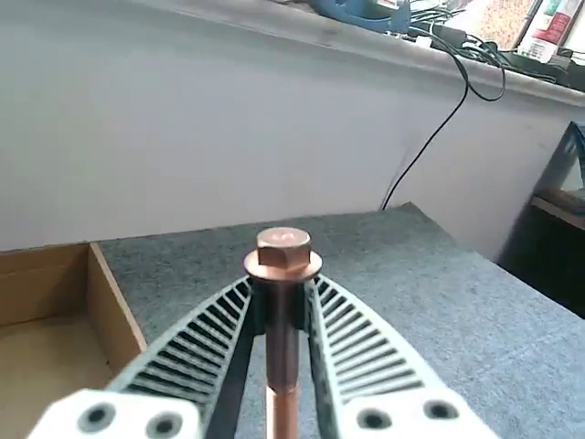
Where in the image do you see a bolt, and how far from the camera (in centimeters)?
[283,261], 10.3 centimeters

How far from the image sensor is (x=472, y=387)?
0.39 m

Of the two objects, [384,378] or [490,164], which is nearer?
[384,378]

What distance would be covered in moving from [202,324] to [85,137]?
346 millimetres

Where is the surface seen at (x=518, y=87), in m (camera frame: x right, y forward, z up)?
(0.406, 0.725, 0.222)

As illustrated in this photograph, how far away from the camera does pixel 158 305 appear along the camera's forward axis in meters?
0.37

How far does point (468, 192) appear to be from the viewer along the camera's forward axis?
2.744 feet

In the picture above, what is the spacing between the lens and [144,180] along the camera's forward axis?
0.45 metres

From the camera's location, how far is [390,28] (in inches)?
19.70

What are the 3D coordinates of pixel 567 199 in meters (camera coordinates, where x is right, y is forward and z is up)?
(0.720, 1.061, 0.037)

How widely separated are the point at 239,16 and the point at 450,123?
435 mm

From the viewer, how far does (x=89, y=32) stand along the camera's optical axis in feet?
1.13

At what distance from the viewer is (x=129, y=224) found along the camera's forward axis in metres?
0.46

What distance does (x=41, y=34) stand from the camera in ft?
1.06

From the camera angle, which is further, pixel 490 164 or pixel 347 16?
pixel 490 164

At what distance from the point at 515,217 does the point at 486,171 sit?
10.79 inches

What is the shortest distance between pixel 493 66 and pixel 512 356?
44.3 centimetres

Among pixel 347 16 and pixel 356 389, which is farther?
pixel 347 16
